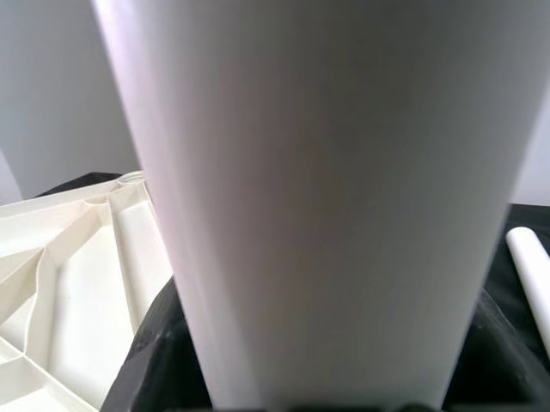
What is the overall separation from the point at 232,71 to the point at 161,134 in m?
0.013

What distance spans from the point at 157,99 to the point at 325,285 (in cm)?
3.4

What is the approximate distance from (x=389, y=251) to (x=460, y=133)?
0.059 feet

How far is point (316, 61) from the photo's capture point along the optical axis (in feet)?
0.128

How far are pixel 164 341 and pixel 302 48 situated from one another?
5.4 cm

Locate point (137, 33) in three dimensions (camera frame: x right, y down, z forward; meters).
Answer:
(-0.016, -0.019, 0.040)

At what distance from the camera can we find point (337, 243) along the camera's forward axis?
4.8cm

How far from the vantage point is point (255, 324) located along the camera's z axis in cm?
5.5

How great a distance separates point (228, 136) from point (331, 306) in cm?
3.0

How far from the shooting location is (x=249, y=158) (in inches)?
1.71

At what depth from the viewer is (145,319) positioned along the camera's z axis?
0.221 feet

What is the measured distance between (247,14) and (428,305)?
0.049m

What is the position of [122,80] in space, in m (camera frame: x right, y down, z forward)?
(-0.021, -0.016, 0.047)

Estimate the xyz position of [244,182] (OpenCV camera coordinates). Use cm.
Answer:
(-0.4, -0.2, 4.5)

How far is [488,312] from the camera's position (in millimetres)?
65

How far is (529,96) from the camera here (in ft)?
0.149

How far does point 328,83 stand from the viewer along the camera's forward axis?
0.130ft

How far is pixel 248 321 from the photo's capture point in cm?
5.5
